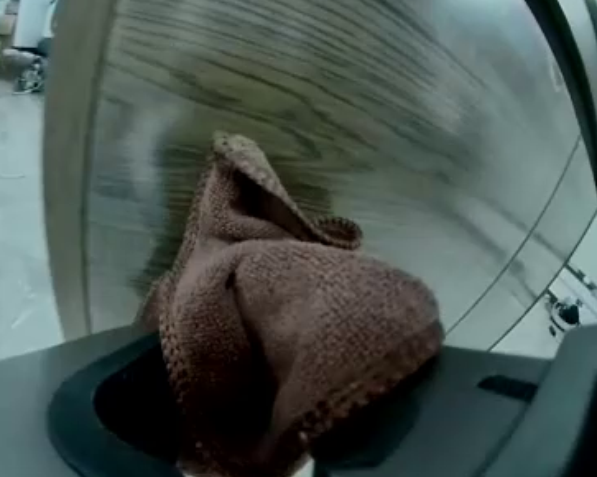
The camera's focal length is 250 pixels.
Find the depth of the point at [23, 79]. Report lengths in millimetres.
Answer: 1045 millimetres.
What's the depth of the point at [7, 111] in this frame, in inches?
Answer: 31.9 inches.
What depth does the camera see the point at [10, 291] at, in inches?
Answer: 14.4 inches.
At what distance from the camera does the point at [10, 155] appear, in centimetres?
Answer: 62.0 centimetres.
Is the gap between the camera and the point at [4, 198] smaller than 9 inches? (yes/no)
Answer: No.
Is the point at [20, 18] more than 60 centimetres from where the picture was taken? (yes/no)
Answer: Yes.
